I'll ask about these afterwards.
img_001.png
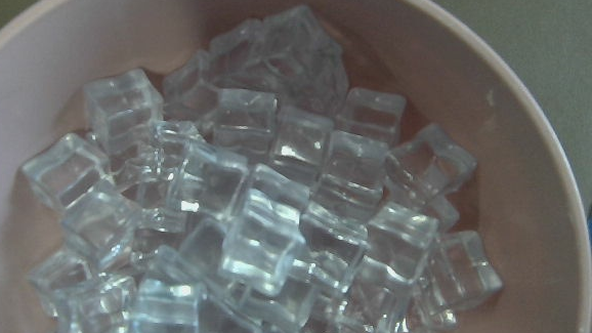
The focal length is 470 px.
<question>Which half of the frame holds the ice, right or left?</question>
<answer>Left</answer>
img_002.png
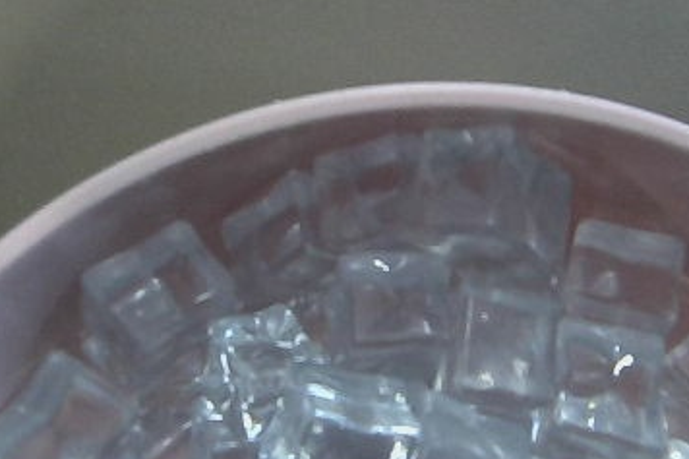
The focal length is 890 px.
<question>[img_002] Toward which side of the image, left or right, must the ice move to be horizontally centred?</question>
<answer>Left</answer>
